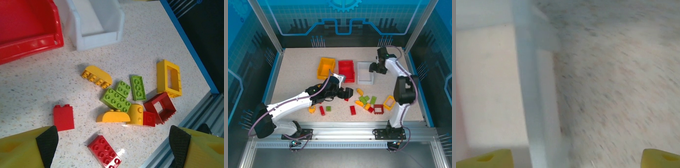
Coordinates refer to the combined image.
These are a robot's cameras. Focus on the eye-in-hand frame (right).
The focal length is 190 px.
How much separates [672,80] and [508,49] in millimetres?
150

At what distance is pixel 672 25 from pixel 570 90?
10.3 cm

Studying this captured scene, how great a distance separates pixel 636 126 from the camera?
0.563ft

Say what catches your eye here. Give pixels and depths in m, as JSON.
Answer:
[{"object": "white translucent plastic bin", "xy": [526, 90], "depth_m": 0.101}]

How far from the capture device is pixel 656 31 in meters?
0.160

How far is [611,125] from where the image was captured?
175mm

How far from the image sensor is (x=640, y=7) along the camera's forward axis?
16.0 centimetres

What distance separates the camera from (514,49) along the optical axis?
18.1cm

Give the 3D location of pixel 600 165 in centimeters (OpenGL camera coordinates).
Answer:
(3.1, -7.8, -18.1)

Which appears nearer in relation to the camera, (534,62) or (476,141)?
(534,62)

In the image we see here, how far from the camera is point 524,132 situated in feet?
0.621

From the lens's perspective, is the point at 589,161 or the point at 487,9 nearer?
the point at 487,9

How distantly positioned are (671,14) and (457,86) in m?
0.210

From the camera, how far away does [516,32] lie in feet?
0.321

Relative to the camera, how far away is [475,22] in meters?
0.163

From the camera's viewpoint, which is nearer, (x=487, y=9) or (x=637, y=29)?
(x=487, y=9)

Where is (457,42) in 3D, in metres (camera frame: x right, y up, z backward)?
(-0.107, 0.041, -0.189)

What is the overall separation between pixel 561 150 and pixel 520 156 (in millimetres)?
43
